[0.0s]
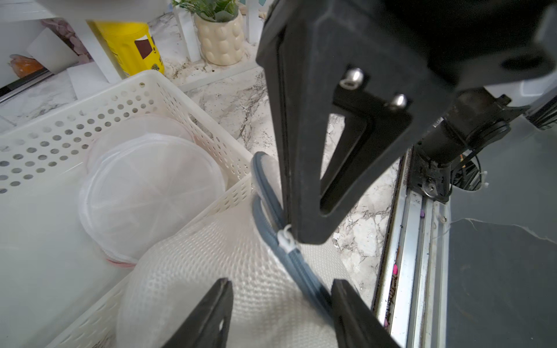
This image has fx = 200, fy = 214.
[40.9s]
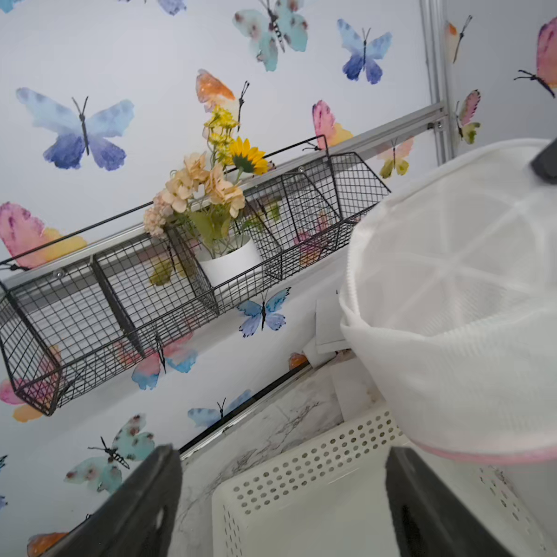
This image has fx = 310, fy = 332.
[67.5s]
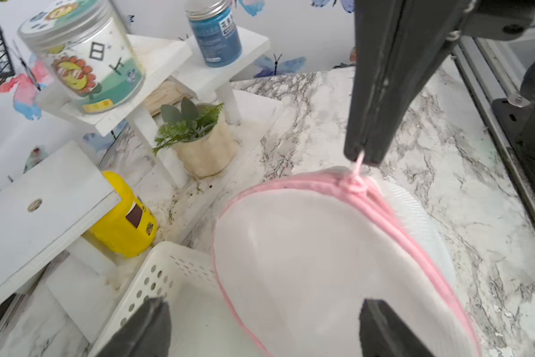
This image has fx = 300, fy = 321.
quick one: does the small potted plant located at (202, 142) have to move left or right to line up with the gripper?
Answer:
right
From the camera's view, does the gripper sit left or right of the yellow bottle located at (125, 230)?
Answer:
right
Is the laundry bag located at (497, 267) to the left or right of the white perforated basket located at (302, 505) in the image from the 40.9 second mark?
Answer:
right
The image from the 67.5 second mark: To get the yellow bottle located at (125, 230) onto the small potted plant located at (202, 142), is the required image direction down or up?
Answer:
up
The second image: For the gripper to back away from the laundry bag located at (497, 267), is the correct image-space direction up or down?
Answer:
down
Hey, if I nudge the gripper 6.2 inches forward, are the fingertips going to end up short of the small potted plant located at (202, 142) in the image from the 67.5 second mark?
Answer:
yes
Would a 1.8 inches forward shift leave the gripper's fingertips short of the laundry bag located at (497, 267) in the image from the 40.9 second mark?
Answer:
yes
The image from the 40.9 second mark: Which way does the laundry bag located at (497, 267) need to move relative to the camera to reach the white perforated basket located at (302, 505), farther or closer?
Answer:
farther
